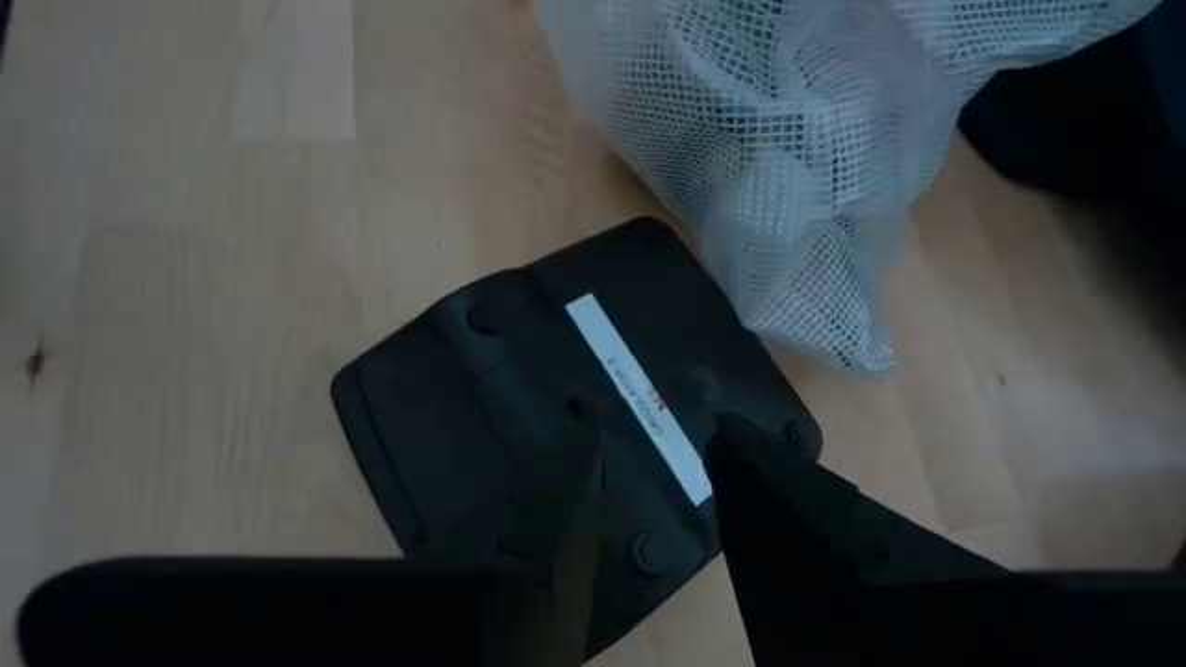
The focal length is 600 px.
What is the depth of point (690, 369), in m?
0.204
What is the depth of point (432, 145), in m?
0.245
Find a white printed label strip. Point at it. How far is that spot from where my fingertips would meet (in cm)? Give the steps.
Where the fingertips would meet: at (658, 438), depth ≈ 10.9 cm
White printed label strip: at (586, 314), depth ≈ 20.0 cm
Ahead = object depth − fingertip depth = 20.0 − 10.9 = 9.1 cm
Right of the fingertips ≈ -1.5 cm
Down from the fingertips ≈ -2.6 cm
Distance = √(ahead² + right² + down²) = √(9.1² + (-1.5)² + (-2.6)²) = 9.6 cm
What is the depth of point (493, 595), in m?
0.039
